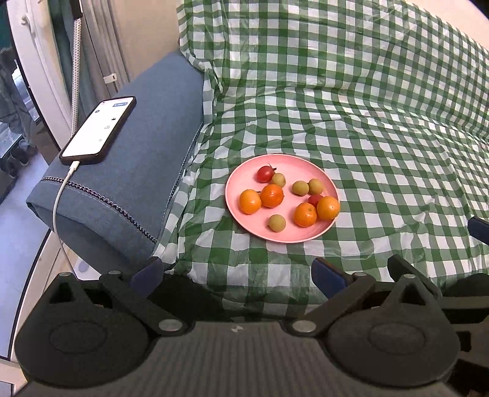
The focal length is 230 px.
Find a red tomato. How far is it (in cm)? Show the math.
Position in the image: (265, 173)
Endpoints: (260, 182), (270, 165)
Apparent size = √((270 - 260)² + (182 - 165)²) = 20 px
Physical size ≈ 3.5 cm
Depth = focal length · physical size / apparent size = 230 · 3.5 / 20 = 40.2 cm
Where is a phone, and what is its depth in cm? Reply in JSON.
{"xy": [89, 145], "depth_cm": 25.2}
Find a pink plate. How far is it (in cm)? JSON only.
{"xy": [296, 168], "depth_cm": 44.4}
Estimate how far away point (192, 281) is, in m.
0.31
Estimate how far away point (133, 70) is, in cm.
87.1
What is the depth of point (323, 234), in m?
0.36
